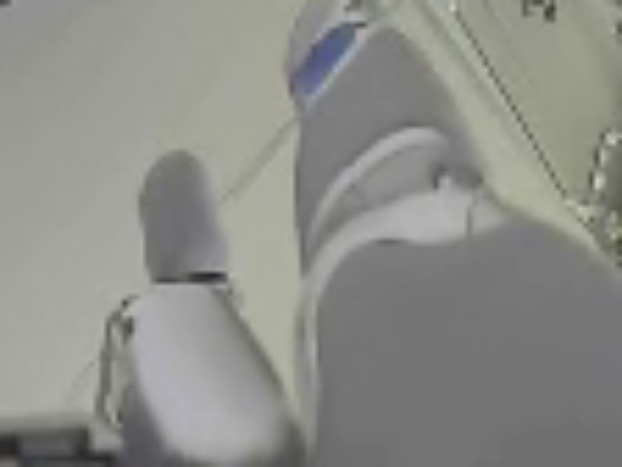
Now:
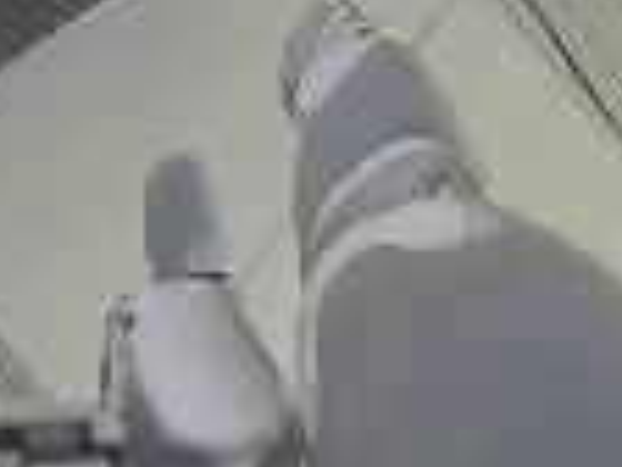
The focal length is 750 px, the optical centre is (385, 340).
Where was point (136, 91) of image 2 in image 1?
[57, 87]
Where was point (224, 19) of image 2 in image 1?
[152, 20]
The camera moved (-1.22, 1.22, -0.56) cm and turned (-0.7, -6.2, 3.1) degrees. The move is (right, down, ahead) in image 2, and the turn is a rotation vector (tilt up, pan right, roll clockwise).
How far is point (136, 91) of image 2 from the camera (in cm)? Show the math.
In image 1: (57, 87)
Lens distortion: too large to triangulate
Depth: about 115.8 cm
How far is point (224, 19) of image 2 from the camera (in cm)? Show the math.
In image 1: (152, 20)
Lens distortion: too large to triangulate
Depth: about 124.7 cm
